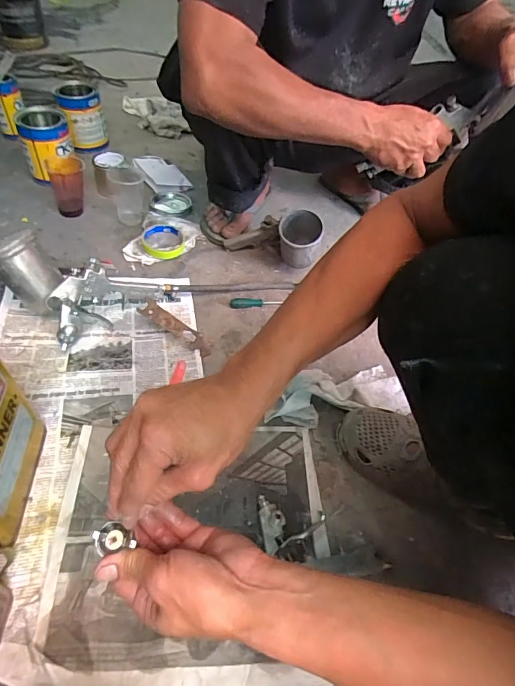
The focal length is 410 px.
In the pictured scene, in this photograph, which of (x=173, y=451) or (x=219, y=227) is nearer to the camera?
(x=173, y=451)

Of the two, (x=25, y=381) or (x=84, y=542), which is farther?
(x=25, y=381)

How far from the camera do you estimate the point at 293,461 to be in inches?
23.03

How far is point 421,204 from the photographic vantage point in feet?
1.062

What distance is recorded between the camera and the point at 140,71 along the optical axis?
5.060 feet

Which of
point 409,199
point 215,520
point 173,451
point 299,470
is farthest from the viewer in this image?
point 299,470

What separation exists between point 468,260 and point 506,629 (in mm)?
239

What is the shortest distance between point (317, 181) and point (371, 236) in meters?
0.820

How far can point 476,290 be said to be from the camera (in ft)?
0.999

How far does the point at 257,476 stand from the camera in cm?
56.6

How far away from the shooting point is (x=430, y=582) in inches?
19.94

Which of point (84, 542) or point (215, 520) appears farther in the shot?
point (215, 520)

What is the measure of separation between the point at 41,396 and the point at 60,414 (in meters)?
0.044

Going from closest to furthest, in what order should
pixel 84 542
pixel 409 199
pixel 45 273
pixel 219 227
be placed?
pixel 409 199 → pixel 84 542 → pixel 45 273 → pixel 219 227

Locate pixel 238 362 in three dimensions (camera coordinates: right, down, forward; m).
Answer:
(-0.015, 0.016, 0.325)

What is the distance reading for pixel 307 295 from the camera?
33.8 cm

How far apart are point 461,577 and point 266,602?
0.372 metres

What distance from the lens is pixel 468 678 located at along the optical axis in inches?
8.98

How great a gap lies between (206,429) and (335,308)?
138 millimetres

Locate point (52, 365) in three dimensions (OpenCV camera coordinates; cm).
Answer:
(-32.1, 3.6, 64.0)

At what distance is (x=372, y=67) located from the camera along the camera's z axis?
70.6cm

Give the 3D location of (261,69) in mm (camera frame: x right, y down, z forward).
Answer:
(5, -351, 523)

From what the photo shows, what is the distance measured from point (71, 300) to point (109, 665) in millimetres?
475
